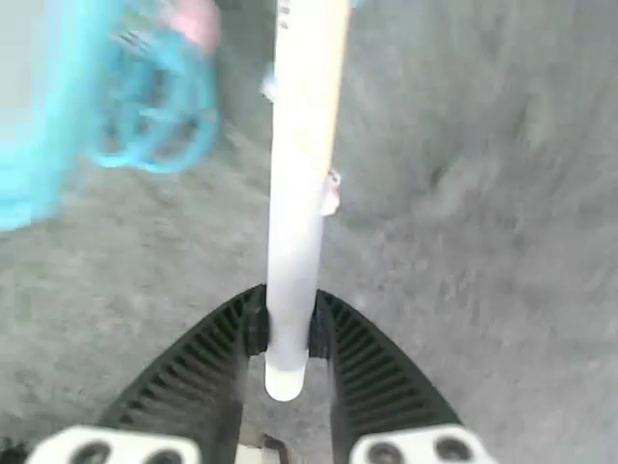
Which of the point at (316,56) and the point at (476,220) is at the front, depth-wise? point at (316,56)
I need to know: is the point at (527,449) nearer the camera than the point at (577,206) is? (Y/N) N.
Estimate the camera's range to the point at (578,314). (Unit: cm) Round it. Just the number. 24
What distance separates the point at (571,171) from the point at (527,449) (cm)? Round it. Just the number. 17
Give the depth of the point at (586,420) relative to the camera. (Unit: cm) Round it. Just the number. 26
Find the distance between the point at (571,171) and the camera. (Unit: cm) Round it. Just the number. 22
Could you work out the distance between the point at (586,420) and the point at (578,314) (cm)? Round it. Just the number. 7
